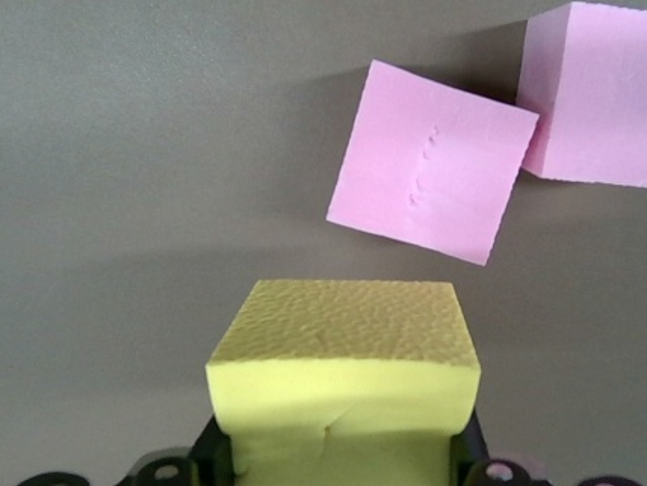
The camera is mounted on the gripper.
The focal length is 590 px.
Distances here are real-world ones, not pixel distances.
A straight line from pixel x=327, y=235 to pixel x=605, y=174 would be 13 centimetres long.
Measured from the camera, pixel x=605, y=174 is 20 centimetres away.
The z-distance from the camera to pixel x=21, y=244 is 30 centimetres.
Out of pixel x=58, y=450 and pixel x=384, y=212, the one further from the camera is pixel x=58, y=450.
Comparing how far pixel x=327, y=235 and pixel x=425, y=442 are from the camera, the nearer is pixel x=425, y=442.
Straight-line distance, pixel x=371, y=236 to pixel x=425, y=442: 16 centimetres.
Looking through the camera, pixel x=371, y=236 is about 28 centimetres away.
